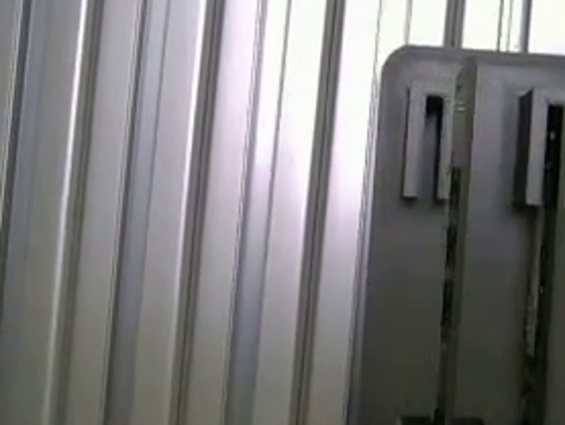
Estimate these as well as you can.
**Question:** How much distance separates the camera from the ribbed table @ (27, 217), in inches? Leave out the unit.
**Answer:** 10.9

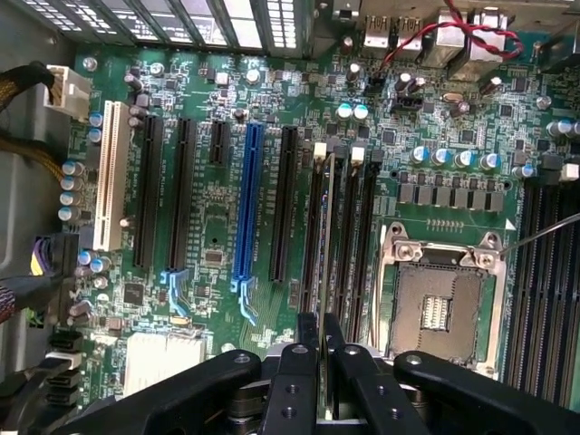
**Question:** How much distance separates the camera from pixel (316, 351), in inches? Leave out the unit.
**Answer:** 4.5

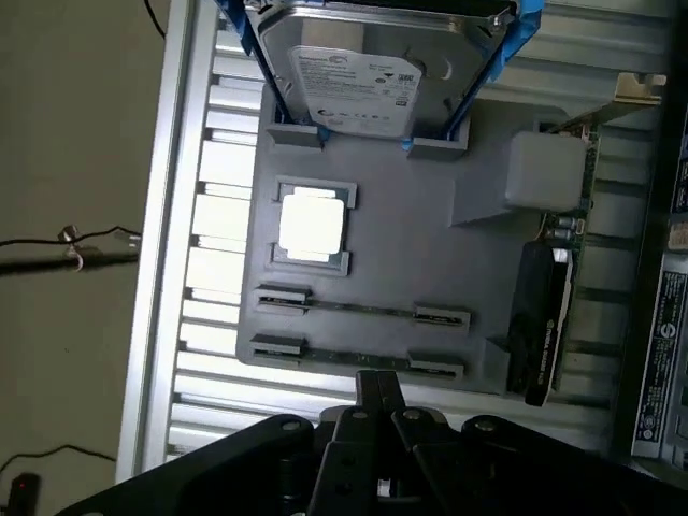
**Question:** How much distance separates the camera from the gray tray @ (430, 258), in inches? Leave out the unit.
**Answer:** 11.7

